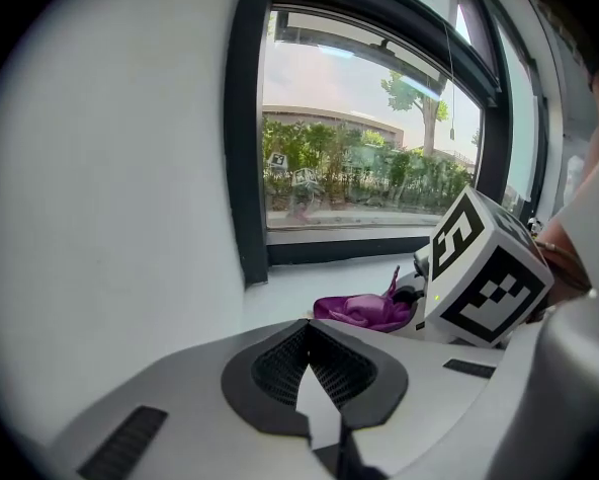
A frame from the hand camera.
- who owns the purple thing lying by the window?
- can't tell who owns it just from the photo.
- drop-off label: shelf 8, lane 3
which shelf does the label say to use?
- the label says shelf 8.
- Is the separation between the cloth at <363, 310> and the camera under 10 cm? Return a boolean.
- false
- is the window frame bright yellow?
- no, the window frame is dark, close to black.
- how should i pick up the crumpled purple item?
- pinch a raised fold gently and lift it slowly so it doesn't snag on anything nearby.
